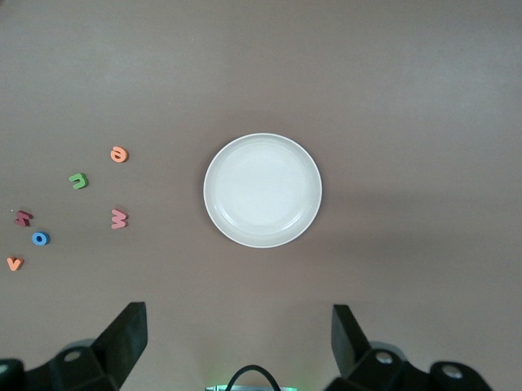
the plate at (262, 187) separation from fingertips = 15.5 in
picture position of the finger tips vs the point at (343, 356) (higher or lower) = higher
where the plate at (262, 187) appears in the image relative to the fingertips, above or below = above
